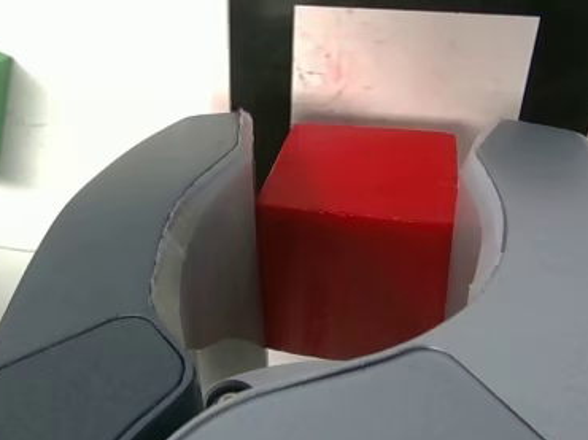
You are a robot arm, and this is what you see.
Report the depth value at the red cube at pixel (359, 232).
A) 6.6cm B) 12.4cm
B
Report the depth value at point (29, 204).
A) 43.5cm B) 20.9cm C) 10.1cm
B
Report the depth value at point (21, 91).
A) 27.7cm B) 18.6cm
B
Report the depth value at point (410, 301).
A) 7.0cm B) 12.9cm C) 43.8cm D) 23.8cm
B
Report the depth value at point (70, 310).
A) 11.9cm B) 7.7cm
B
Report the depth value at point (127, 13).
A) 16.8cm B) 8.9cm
A
